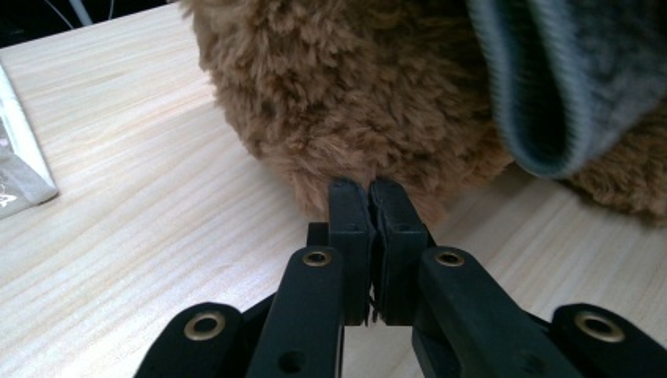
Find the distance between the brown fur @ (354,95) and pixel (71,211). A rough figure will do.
About 6 inches
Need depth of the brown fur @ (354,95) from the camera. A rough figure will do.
About 4 inches
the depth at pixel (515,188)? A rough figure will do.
About 6 inches
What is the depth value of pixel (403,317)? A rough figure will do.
About 3 inches
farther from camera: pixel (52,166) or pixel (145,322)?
Pixel (52,166)
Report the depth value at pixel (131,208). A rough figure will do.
About 6 inches
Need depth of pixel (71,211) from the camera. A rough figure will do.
About 6 inches
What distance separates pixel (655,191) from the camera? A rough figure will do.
About 5 inches
